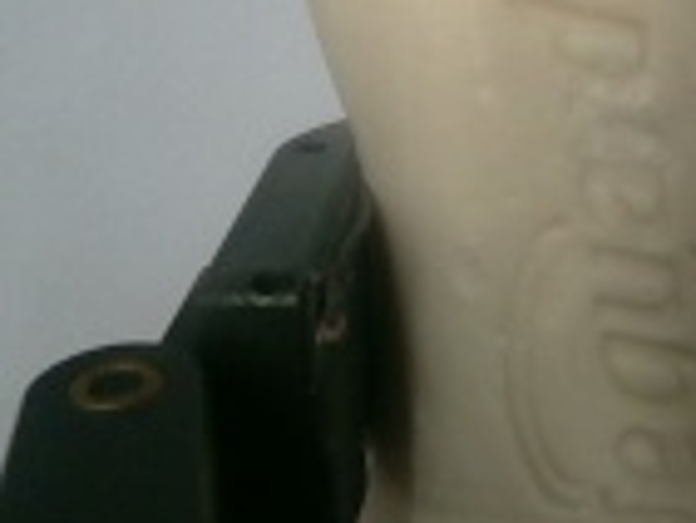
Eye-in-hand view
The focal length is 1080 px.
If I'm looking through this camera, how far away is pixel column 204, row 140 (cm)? 24.4 centimeters
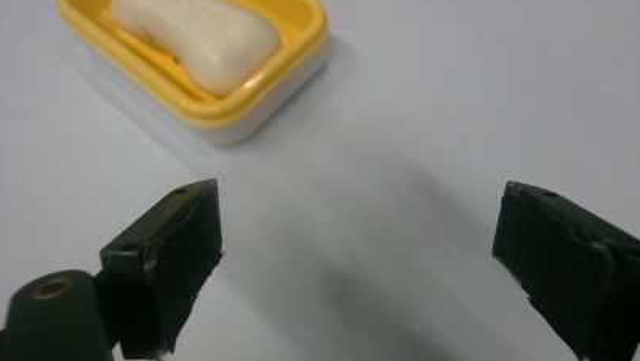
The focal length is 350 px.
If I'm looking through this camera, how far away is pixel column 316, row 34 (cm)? 17.4 centimeters
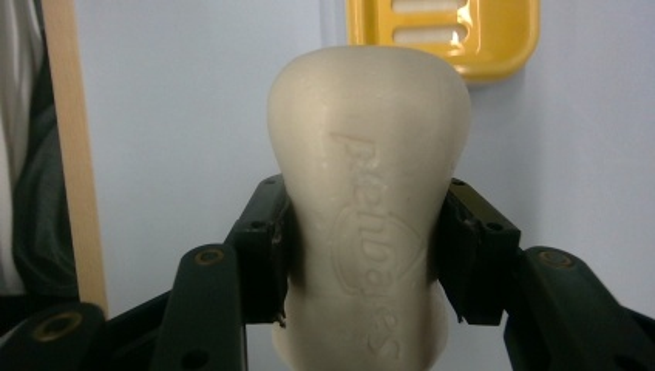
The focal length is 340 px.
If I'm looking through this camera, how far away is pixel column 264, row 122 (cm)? 20.4 centimeters
